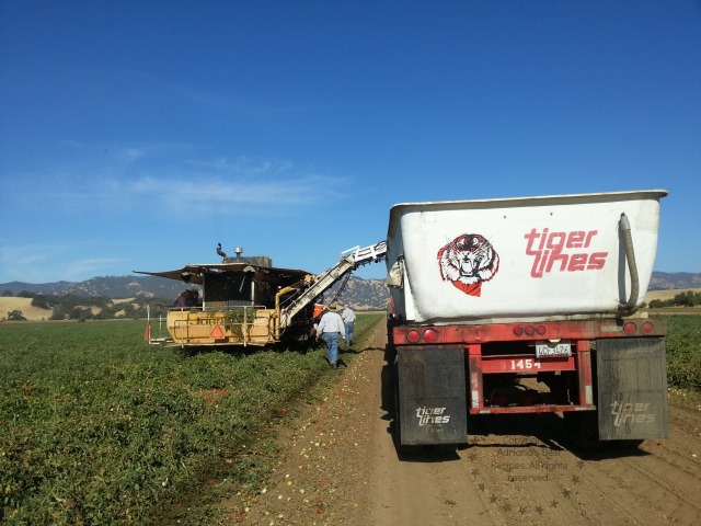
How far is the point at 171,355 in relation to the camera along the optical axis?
17.3 m

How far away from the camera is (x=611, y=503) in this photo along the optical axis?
489 centimetres

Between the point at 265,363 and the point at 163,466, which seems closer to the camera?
the point at 163,466

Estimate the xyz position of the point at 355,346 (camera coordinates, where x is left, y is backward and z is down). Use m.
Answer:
(-0.22, -23.16, 3.71)

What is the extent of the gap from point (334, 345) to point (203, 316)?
4.27 metres

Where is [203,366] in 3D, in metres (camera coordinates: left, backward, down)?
(3.80, -13.48, 2.67)

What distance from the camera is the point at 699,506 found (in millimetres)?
4738

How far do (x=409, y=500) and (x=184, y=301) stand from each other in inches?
545

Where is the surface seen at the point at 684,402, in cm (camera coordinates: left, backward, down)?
(-631, -988, 264)

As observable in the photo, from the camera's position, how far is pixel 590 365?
6.41 meters

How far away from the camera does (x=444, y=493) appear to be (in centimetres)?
532

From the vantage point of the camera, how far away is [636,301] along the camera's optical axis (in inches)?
240

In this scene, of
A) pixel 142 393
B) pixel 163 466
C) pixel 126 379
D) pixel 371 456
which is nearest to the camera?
pixel 163 466

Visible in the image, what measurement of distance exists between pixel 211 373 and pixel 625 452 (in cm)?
886

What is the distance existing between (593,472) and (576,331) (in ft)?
5.19

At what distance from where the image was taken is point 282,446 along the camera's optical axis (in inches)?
279

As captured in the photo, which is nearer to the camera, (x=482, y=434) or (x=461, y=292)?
(x=461, y=292)

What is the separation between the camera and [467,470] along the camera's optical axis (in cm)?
600

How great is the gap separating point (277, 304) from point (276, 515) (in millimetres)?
11803

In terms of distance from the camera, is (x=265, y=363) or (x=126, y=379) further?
(x=265, y=363)

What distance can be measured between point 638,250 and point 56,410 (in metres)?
8.24

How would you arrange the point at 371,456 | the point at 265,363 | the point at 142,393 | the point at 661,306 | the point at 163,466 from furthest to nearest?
the point at 661,306
the point at 265,363
the point at 142,393
the point at 371,456
the point at 163,466

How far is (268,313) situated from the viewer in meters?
16.1
